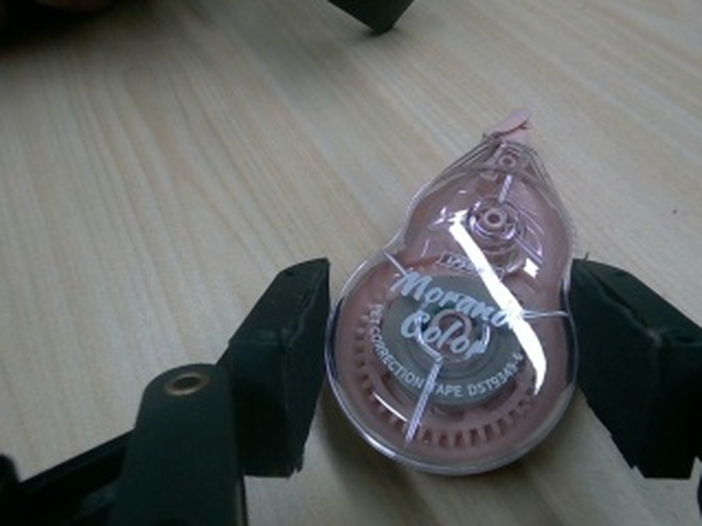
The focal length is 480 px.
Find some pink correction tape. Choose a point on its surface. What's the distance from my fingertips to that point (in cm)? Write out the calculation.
Where the fingertips would meet: pixel (444, 290), depth ≈ 11.2 cm
Pink correction tape: pixel (450, 349), depth ≈ 8.3 cm
Forward = object depth - fingertip depth = 8.3 - 11.2 = -2.9 cm
Right of the fingertips ≈ -0.1 cm
Down from the fingertips ≈ 0.9 cm
Total distance = √(forward² + right² + down²) = √((-2.9)² + (-0.1)² + 0.9²) = 3.0 cm
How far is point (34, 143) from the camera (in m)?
0.152
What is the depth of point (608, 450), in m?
0.100
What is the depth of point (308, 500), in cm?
9.8
